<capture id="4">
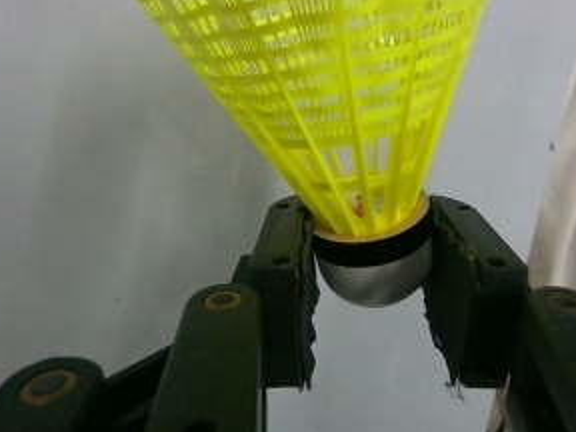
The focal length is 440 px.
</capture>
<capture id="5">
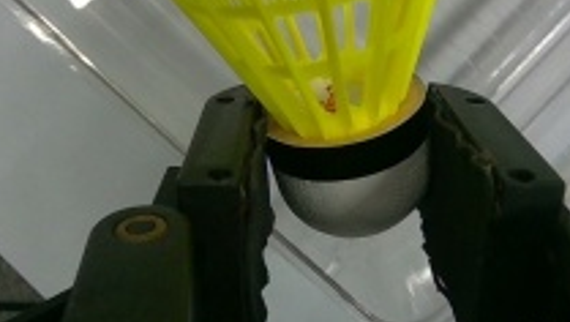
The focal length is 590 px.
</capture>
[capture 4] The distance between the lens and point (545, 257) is 20.1 cm.
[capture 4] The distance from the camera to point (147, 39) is 13.8 cm.
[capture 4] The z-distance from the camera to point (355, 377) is 16.3 cm.
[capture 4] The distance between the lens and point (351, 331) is 16.0 cm.
